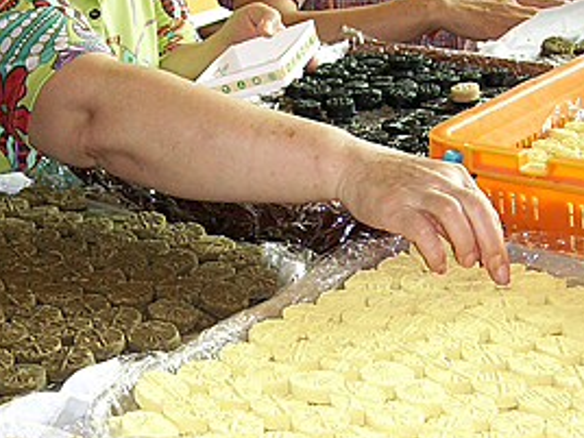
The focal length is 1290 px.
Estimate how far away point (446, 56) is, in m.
2.340
